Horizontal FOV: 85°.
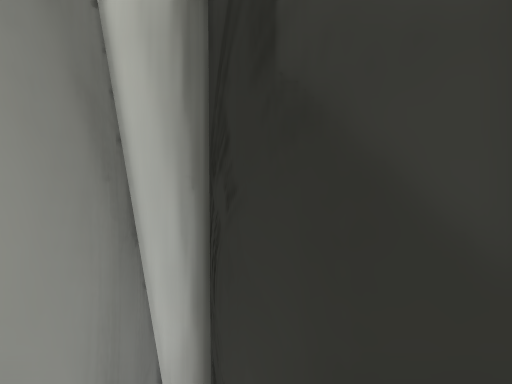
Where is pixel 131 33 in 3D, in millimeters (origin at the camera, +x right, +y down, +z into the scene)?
(-194, -247, 432)

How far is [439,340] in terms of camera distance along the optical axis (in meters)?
0.07

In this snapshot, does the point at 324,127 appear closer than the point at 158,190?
Yes

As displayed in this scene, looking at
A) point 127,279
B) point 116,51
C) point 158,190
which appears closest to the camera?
point 116,51

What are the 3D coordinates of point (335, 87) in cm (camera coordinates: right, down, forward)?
(3.2, -4.2, 11.2)

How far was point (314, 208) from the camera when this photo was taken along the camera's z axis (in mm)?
136

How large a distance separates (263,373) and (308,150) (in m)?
0.22

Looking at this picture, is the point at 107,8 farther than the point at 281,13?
Yes

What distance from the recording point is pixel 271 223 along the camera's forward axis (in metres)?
0.20

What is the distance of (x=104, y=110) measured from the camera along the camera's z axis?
1.313ft

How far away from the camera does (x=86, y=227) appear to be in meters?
0.29

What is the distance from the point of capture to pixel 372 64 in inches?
3.55

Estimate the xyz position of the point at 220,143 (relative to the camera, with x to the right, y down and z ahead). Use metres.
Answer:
(-0.053, -0.072, 0.411)

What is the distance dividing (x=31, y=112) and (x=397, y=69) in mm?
230

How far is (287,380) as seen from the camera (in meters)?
0.19

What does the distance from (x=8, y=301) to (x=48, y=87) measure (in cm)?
16.4

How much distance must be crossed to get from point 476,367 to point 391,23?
9.2 centimetres

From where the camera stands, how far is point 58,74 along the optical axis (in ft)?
0.81

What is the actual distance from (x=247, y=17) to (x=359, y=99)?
0.579 ft

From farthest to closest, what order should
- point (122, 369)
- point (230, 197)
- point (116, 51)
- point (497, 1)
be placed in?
point (116, 51) > point (122, 369) > point (230, 197) > point (497, 1)

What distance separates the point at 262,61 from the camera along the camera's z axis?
0.650 feet

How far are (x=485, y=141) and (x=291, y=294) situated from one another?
13.9 cm
